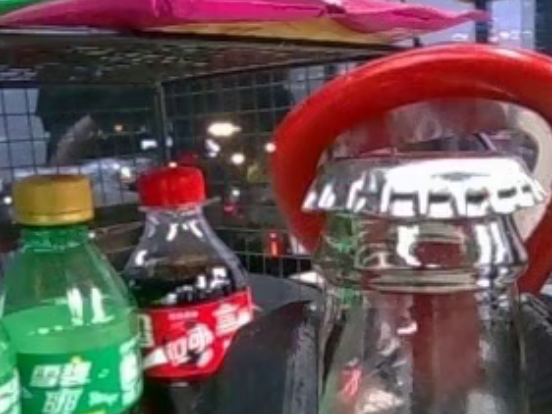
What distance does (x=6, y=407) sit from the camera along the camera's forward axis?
0.930ft

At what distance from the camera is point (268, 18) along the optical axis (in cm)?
22.5

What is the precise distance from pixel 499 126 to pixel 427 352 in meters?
0.03

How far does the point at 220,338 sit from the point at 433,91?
0.873 ft

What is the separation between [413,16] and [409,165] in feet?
0.65

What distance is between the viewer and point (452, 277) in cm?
9.5

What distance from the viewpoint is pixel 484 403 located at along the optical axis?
0.09 metres

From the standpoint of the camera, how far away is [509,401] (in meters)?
0.09

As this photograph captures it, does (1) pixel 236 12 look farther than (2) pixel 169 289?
No

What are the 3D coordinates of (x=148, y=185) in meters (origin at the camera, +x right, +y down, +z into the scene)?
(-0.057, -0.009, 0.364)

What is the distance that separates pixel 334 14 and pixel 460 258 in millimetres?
160

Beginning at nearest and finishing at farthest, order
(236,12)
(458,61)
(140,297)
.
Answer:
1. (458,61)
2. (236,12)
3. (140,297)

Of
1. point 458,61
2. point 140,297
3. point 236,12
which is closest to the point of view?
point 458,61

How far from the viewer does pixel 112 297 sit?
0.33m

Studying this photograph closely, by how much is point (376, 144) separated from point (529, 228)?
2.6 centimetres

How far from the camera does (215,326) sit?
35.0 centimetres

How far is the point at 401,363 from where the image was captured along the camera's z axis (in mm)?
96

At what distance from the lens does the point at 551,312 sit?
9.6 cm

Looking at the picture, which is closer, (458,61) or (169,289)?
(458,61)

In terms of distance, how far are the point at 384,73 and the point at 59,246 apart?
25.3 centimetres

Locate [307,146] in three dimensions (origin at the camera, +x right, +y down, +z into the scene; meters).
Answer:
(0.004, -0.008, 0.105)

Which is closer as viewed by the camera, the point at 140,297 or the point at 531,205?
the point at 531,205

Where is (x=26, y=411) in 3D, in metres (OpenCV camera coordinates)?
(-0.098, 0.081, 0.309)
